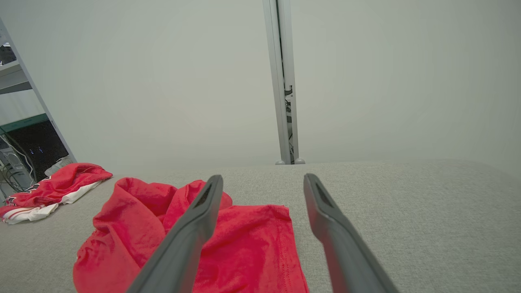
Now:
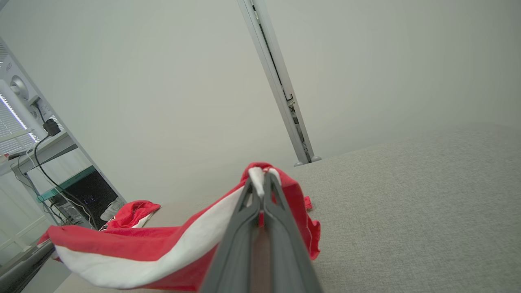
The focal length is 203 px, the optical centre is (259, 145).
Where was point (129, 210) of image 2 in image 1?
[71, 172]
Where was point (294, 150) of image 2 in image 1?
[279, 147]
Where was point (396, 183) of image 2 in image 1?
[396, 210]
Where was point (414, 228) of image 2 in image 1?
[419, 270]
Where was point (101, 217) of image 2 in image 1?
[46, 172]
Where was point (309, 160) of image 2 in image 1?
[292, 161]
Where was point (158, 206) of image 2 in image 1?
[110, 176]
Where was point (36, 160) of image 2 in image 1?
out of view
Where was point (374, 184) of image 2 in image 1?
[370, 205]
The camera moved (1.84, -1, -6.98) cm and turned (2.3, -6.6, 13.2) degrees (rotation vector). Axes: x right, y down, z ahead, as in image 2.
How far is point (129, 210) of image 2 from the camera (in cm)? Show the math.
Same point in image 1: (71, 172)
Lens distortion: too large to triangulate
Depth by eye ≈ 59.4 cm
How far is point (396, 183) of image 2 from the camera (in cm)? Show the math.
Same point in image 1: (396, 210)
Lens distortion: small
Corrected for the turn = (396, 210) rotated by (-2.3, 6.6, -13.2) degrees = (449, 186)
Disparity in x = 449 - 396 = 53 px
Pixels from centre = 449 - 259 = 190 px
Depth = (focal length · move right - pixels from centre · move ahead) / disparity = (203 · 1.84 - 190 · (-6.98)) / 53 = (373.52 - (-1326.2)) / 53 = 1699.72 / 53 = 32.1 cm
